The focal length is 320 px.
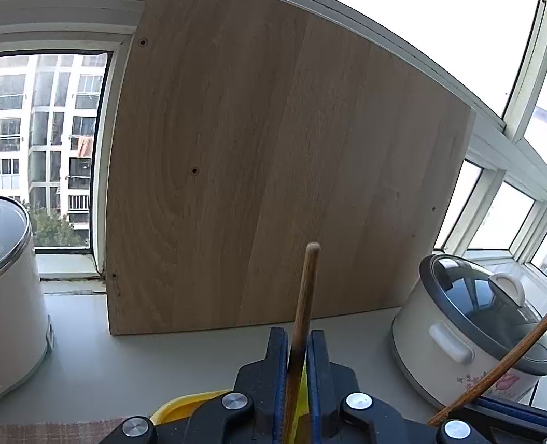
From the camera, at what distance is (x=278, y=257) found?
406mm

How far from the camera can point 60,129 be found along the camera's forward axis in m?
0.334

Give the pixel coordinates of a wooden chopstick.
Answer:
[302,309]

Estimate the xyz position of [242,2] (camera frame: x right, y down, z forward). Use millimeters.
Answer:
(-35, -226, 269)

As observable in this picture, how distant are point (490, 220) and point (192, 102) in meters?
1.126

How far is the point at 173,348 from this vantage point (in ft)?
1.164

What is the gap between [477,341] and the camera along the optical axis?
0.955ft

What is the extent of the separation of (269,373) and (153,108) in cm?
27.1

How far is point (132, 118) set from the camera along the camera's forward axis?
0.896 feet

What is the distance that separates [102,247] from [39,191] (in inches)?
4.98

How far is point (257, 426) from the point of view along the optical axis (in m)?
0.068

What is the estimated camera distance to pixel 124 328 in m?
0.342

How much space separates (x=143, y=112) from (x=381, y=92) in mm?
289

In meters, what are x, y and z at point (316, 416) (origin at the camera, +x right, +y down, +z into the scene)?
(0.010, 0.049, 0.069)

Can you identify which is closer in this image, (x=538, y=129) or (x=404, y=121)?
(x=404, y=121)

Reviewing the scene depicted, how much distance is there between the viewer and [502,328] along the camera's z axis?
328 mm

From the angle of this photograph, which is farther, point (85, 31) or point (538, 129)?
point (538, 129)

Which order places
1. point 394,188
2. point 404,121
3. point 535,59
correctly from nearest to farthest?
point 404,121
point 394,188
point 535,59
